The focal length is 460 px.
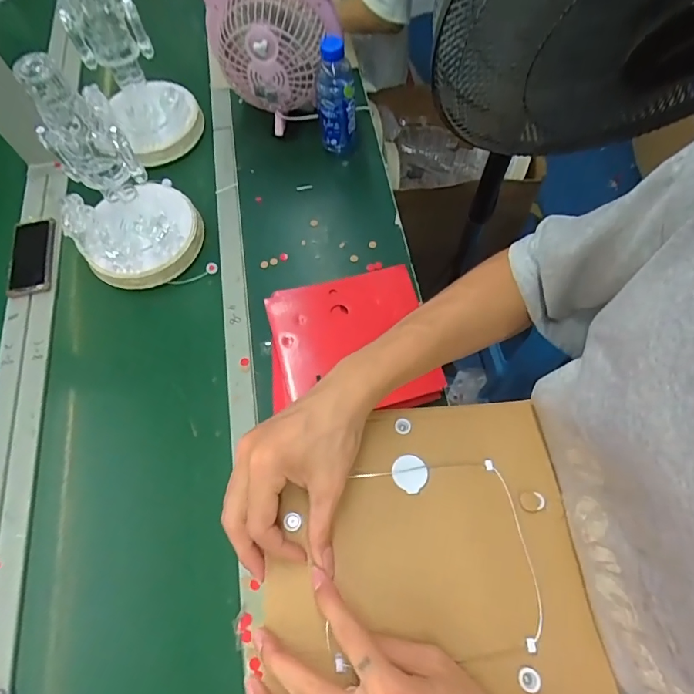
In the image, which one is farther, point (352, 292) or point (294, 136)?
point (294, 136)

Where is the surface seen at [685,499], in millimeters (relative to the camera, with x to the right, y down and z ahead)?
(148, 66, 200)

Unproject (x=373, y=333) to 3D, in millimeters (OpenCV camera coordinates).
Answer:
(43, -22, 733)

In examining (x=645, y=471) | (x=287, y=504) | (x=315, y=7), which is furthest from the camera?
(x=315, y=7)

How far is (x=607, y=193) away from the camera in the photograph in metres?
1.73

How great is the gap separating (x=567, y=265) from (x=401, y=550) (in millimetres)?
235

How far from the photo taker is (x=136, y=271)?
80.5 cm

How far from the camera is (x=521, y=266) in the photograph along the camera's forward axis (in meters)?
0.38

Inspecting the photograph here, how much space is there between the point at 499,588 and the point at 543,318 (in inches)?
8.63

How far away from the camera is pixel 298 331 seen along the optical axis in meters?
0.74

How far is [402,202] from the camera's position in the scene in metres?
1.14

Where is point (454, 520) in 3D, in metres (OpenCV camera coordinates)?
(0.078, 0.125, 0.331)

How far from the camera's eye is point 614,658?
28.5cm

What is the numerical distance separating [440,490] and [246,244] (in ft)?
2.14

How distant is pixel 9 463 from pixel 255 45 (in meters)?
0.80

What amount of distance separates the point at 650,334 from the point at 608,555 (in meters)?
0.14

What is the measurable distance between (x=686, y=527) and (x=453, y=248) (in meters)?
1.06

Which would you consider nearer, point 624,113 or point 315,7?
point 624,113

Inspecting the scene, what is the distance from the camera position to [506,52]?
500mm

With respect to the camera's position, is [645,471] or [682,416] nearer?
[682,416]

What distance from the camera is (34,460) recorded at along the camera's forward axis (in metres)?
0.71

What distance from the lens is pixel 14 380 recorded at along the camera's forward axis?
763 mm

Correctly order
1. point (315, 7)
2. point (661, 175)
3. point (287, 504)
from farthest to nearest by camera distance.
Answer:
point (315, 7), point (287, 504), point (661, 175)
